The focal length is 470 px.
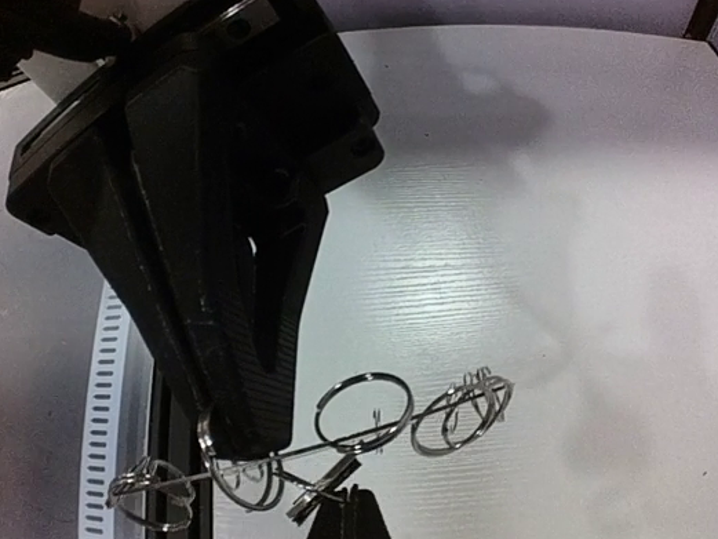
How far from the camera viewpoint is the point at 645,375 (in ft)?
1.136

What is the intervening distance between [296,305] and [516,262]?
330 mm

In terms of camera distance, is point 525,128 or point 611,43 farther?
point 611,43

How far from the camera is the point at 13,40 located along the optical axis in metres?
0.065

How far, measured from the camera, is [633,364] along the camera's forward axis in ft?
1.156

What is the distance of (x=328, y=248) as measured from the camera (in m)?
0.424

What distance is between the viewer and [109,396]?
0.370 metres

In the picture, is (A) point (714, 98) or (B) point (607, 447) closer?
(B) point (607, 447)

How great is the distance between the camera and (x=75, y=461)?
0.342 m

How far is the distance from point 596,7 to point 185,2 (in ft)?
2.334

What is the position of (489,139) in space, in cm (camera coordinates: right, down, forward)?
(13.8, -13.6, 47.2)

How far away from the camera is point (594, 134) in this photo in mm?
470

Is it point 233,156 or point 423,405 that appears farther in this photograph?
point 423,405

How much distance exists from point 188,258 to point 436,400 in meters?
0.301

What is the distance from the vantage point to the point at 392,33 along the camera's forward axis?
0.571m

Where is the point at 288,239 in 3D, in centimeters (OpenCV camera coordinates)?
(-1.9, -0.8, 12.4)

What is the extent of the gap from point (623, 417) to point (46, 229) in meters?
0.399

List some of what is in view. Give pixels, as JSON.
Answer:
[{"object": "edge-on ring", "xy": [335, 477]}]
